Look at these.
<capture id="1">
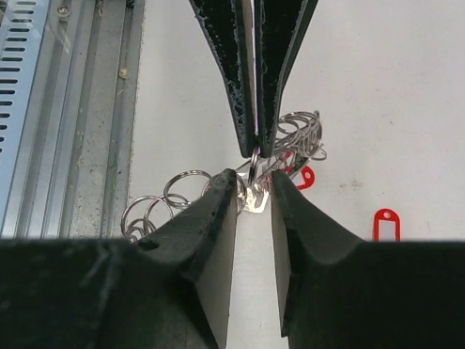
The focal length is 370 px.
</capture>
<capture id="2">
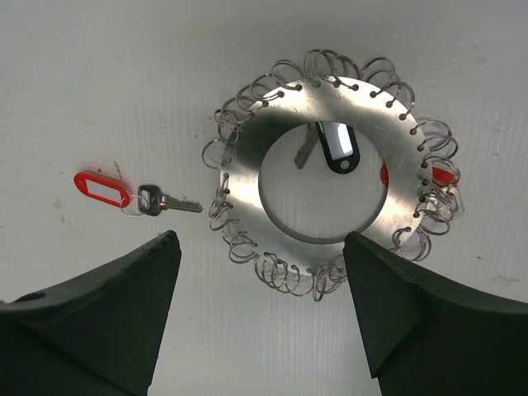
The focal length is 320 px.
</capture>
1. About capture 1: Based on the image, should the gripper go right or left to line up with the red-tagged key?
right
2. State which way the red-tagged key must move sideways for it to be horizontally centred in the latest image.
right
